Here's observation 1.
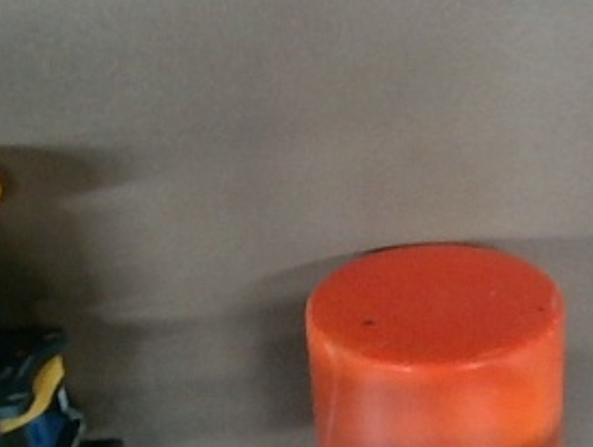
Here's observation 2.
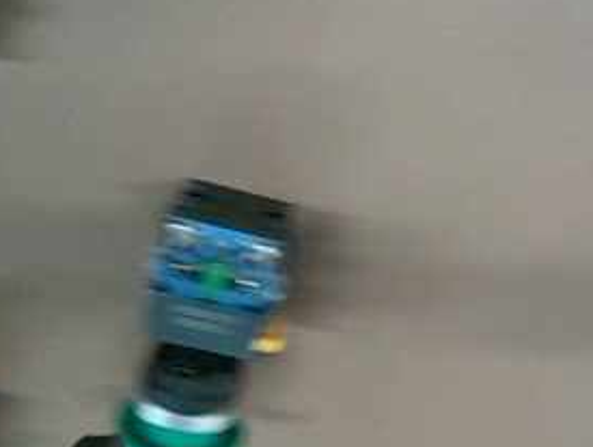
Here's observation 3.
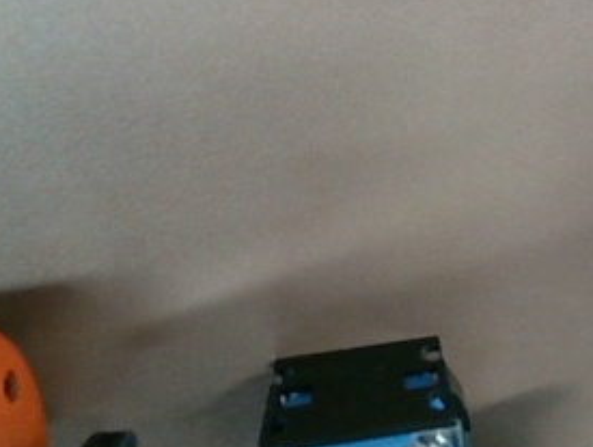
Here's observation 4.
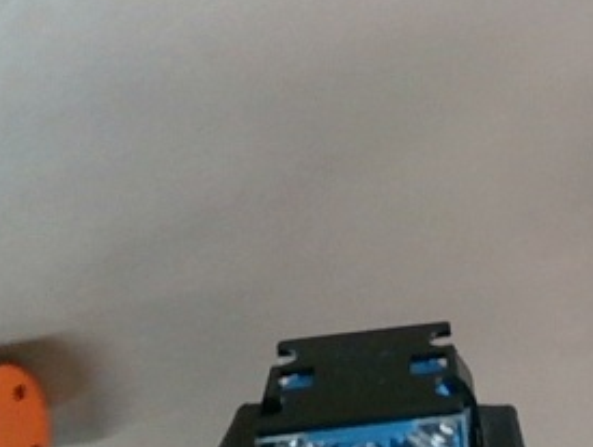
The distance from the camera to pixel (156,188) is 27.7 centimeters.
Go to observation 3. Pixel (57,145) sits 15.0 centimeters from the camera.
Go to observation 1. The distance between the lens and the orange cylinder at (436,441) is 13.6 centimeters.
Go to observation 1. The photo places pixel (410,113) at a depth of 15.9 centimeters.
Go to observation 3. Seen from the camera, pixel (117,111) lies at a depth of 14.7 centimeters.
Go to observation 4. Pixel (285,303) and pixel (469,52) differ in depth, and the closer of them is pixel (469,52).
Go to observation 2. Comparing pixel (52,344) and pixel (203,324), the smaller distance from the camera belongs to pixel (203,324).
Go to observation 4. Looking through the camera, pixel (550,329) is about 27.3 centimeters away.
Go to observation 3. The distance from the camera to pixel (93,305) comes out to 16.2 centimeters.
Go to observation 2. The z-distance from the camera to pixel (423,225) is 25.8 centimeters.
